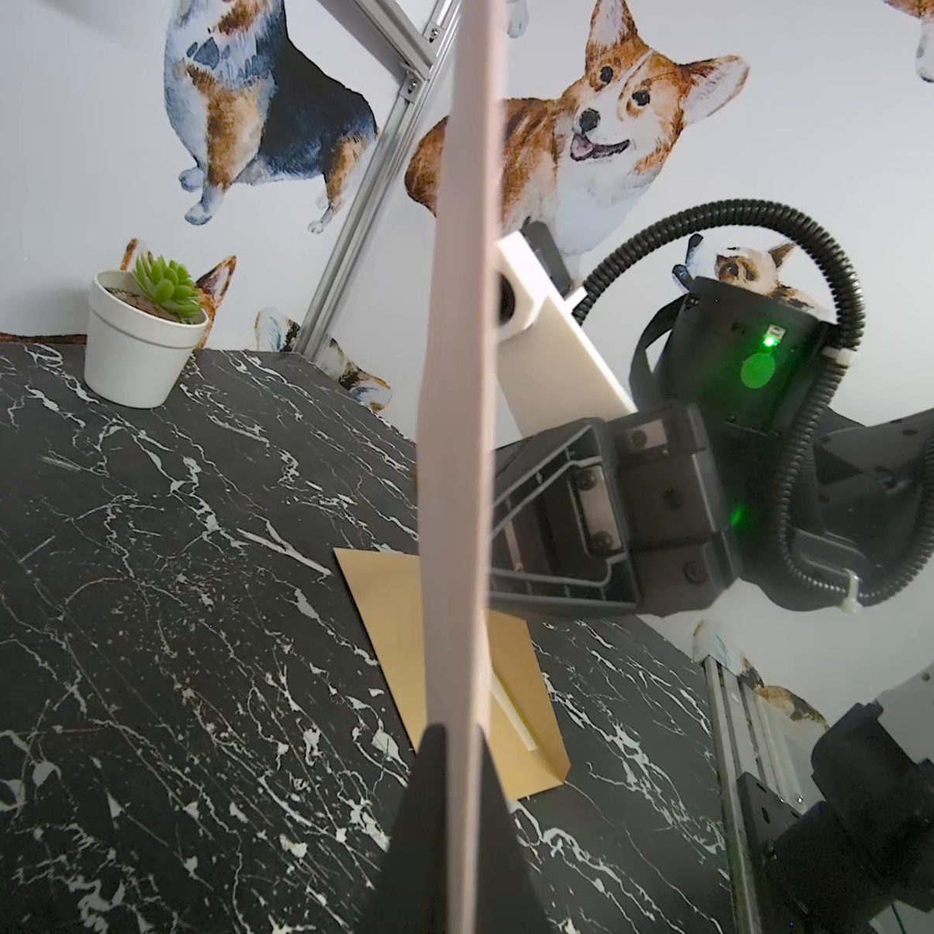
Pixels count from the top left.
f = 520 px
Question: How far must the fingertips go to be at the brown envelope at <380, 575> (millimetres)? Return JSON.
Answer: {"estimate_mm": 366}

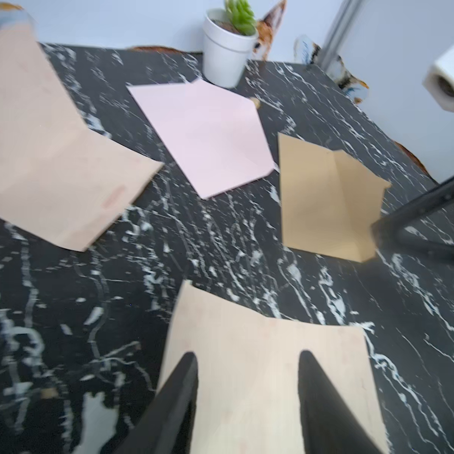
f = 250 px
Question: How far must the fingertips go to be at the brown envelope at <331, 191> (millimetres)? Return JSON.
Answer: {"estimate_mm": 341}

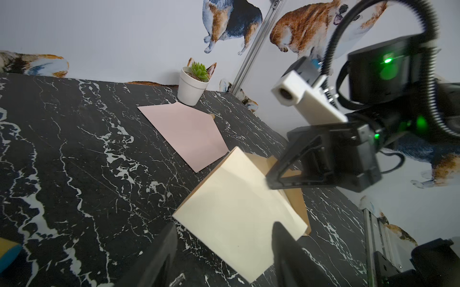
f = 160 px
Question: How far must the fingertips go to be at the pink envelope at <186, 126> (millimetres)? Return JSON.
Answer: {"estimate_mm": 349}

